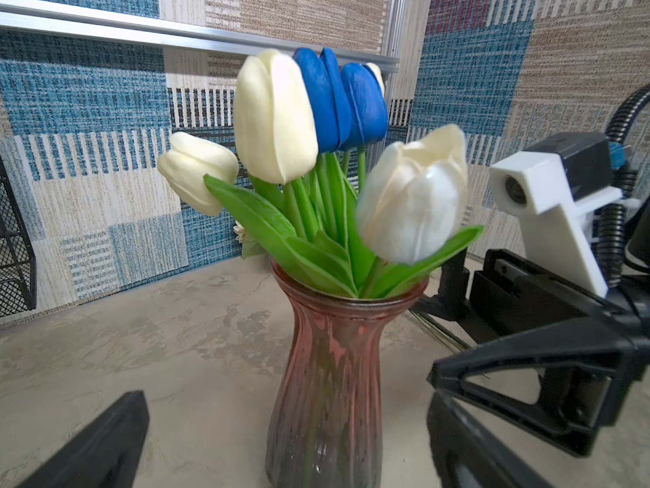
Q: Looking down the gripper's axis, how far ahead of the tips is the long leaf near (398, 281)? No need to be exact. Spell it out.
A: Six centimetres.
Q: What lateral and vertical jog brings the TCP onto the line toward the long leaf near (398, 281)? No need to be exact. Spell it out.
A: Right by six centimetres and up by zero centimetres.
